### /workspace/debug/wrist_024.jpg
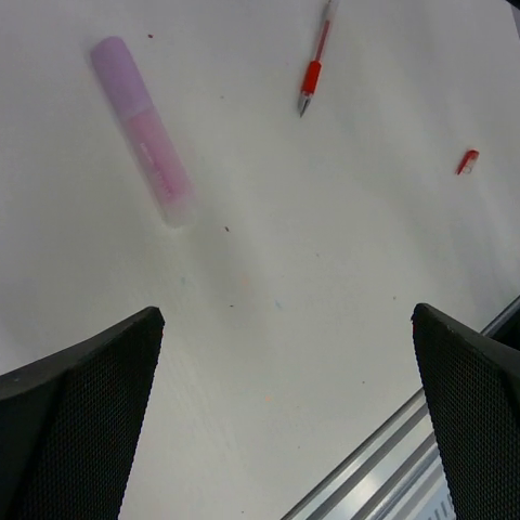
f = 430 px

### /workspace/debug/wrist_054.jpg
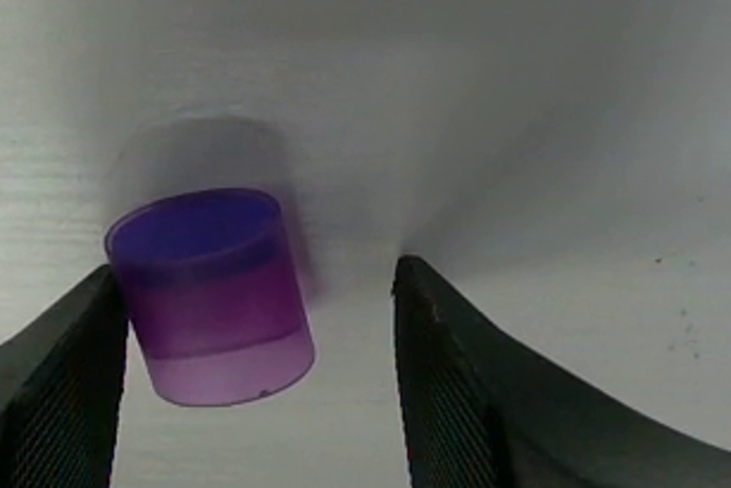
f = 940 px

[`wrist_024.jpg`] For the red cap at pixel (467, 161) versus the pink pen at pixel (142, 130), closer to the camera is the pink pen.
